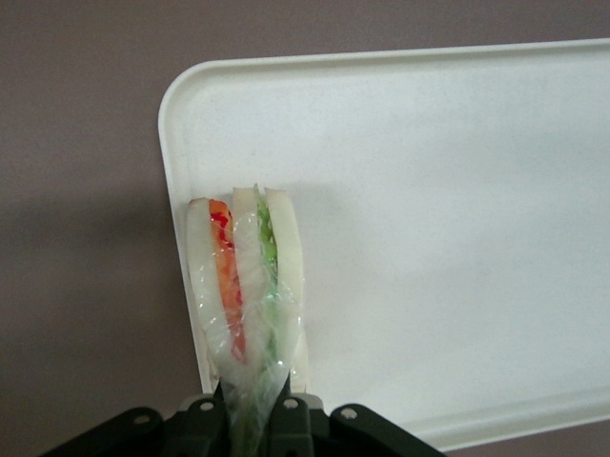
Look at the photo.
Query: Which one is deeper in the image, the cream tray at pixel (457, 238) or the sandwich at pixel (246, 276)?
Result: cream tray
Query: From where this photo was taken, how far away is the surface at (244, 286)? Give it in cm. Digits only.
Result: 14.0
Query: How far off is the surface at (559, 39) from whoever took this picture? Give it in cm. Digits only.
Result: 22.8
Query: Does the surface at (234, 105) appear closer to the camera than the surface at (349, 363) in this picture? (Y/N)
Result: Y.
